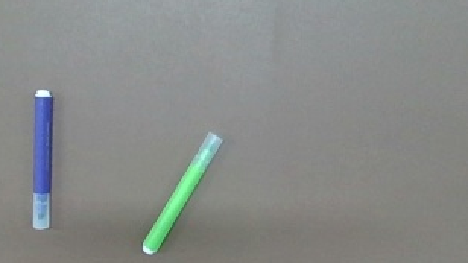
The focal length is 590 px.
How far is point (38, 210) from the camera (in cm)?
57.4
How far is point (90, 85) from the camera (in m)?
0.55
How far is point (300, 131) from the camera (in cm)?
55.0
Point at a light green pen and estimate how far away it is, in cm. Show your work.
Pixel: (183, 193)
Edge pixels: (146, 253), (217, 135)
Apparent span = sqrt((217 - 146)^2 + (253 - 135)^2) = 138 px
True span: about 13.3 cm
Depth = focal length * true span / apparent span = 590 * 13.3 / 138 = 56.9 cm
